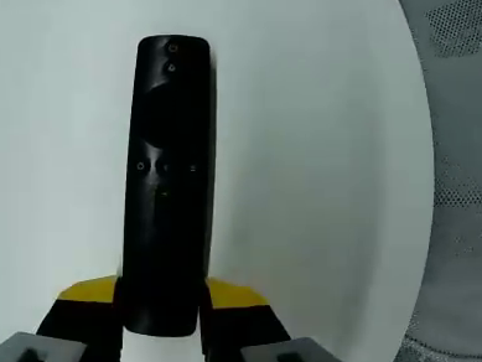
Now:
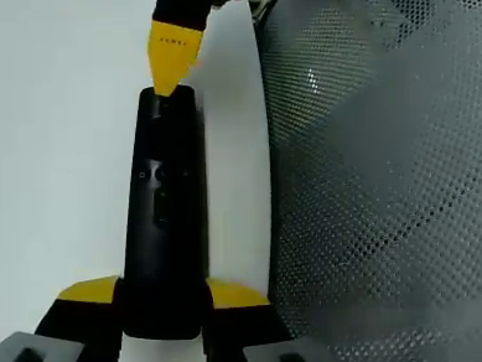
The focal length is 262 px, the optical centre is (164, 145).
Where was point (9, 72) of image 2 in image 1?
[145, 25]
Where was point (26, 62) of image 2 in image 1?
[171, 8]
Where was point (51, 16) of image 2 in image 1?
out of view
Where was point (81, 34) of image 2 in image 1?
out of view
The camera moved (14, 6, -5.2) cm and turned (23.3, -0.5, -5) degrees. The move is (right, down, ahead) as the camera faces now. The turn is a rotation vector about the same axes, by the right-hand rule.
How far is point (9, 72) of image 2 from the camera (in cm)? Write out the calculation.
Same point in image 1: (145, 25)
Lens distortion: too large to triangulate
Estimated depth ≈ 20.8 cm
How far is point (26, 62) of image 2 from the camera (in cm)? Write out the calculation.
Same point in image 1: (171, 8)
Lens distortion: too large to triangulate
Estimated depth ≈ 21.4 cm
